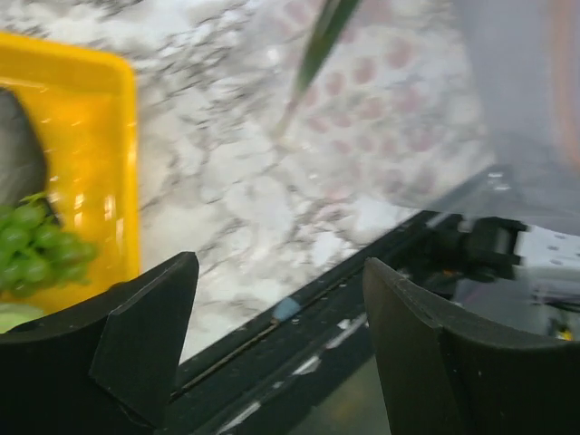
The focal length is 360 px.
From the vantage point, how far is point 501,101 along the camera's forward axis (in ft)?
2.286

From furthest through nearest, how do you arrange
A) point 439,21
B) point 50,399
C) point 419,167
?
point 439,21, point 419,167, point 50,399

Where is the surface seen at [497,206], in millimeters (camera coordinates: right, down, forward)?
(416, -32, 716)

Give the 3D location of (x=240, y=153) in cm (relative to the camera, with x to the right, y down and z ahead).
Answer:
(-6.2, -8.2, 42.6)

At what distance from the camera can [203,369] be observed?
39.6 cm

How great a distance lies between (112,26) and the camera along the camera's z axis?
0.357 metres

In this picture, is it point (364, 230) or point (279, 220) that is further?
point (364, 230)

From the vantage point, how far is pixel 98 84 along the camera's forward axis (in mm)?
324

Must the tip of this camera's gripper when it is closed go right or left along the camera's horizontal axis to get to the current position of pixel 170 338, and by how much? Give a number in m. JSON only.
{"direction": "left", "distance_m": 0.035}

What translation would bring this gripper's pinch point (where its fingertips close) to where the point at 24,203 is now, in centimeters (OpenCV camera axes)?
(-21.0, -3.4, 13.4)

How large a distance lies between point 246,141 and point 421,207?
0.327m

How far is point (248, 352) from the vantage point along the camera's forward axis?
0.426m

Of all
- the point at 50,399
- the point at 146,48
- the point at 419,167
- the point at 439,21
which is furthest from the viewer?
the point at 439,21

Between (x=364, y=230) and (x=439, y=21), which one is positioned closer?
(x=364, y=230)

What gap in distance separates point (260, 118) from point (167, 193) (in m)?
0.150

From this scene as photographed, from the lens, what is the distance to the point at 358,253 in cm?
51.9

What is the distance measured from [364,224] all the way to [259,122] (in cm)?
21.3

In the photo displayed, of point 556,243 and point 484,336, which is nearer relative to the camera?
point 484,336

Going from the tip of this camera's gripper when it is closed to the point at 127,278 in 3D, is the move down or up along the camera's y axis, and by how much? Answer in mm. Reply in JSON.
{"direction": "down", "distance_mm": 30}

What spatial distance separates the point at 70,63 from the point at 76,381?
309 mm

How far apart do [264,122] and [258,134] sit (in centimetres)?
1.8

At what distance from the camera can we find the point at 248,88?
1.428ft

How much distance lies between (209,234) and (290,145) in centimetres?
15.8

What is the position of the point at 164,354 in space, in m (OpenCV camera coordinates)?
(-0.042, 0.043, 0.115)

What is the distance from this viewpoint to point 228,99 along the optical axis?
0.421 m

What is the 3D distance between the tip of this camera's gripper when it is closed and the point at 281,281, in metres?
0.306

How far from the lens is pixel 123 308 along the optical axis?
0.291 ft
